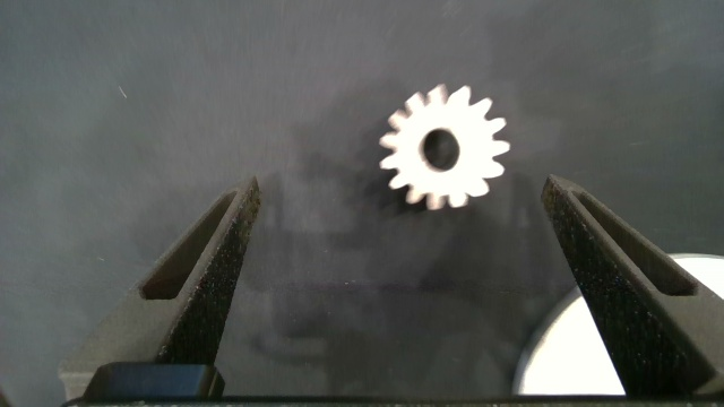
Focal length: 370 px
Query: How far is the surface at (343, 363) from me, looking through this camera? Use millimeters.
Result: 169
Query: More than 390 millimeters between the camera and the surface at (138, 120)?
Result: no
Query: Which has the lower depth value, the surface at (147, 54) or the surface at (147, 314)?
Result: surface at (147, 314)
